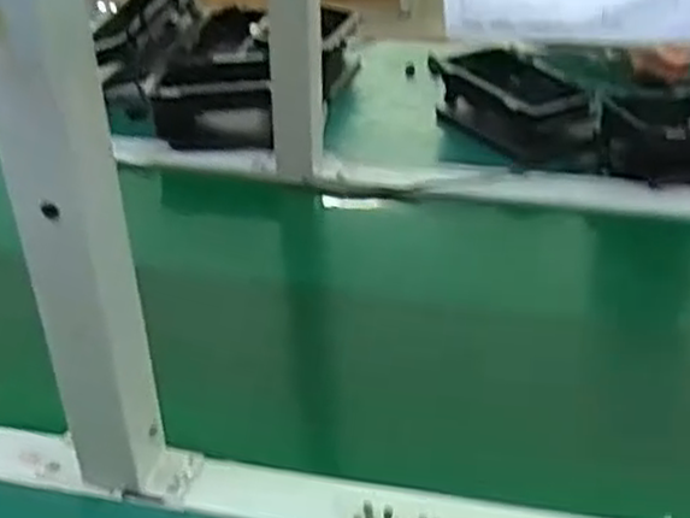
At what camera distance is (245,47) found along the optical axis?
108.9 cm

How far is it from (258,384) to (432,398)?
0.622 ft

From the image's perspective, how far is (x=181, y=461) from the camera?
23.00 inches

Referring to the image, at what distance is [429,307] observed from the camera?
37.13 inches

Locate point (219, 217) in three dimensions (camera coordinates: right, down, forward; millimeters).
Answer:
(-132, -44, 961)

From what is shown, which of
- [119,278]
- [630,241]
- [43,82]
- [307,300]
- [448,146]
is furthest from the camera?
[448,146]

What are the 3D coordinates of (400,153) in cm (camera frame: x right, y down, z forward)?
(6.3, -11.9, 101.7)

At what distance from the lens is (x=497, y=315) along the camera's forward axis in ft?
3.040

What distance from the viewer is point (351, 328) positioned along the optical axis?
3.152ft

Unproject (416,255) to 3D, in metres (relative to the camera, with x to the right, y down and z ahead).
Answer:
(0.074, -0.003, 0.934)

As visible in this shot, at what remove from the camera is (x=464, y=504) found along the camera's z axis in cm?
55.3

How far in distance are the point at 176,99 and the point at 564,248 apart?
0.429 meters

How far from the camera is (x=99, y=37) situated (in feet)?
3.638

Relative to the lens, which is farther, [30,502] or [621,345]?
[621,345]

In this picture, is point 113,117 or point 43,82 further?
point 113,117

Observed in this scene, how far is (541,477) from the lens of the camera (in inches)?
35.75

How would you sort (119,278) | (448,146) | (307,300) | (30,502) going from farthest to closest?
1. (448,146)
2. (307,300)
3. (30,502)
4. (119,278)

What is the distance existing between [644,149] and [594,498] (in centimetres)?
34.7

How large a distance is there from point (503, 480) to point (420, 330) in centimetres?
17.5

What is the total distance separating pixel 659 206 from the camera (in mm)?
866

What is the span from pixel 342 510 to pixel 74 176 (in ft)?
0.834

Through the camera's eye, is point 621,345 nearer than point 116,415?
No

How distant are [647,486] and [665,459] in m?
0.031
